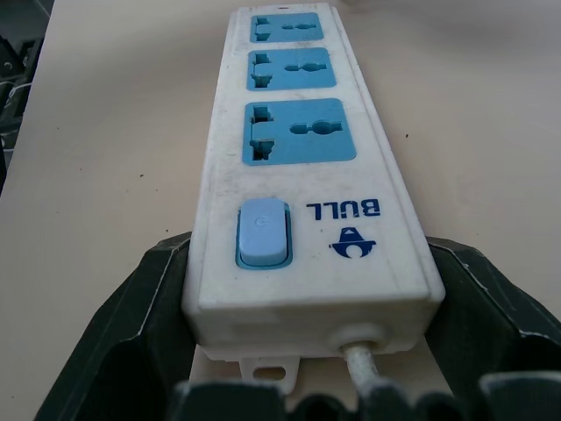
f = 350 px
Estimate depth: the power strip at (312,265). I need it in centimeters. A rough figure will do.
roughly 7 cm

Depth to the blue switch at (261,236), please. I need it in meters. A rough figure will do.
roughly 0.08 m

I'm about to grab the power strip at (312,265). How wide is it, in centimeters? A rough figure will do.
roughly 6 cm

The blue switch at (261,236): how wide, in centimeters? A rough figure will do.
roughly 1 cm

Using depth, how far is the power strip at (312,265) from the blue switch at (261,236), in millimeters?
roughly 13 mm

